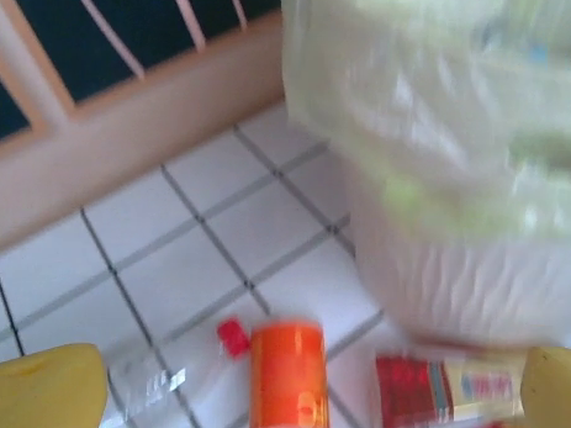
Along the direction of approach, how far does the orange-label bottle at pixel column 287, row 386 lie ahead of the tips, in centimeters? 17.5 cm.
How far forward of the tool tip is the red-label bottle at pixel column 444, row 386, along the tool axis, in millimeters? Approx. 163 mm.
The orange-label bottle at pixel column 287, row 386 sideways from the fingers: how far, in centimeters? Close to 1.5 cm left.
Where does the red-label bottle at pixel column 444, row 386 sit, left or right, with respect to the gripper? Right for the red-label bottle at pixel column 444, row 386.
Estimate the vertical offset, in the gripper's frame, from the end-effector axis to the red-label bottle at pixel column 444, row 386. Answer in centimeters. It's 18.7 cm down in the gripper's frame.
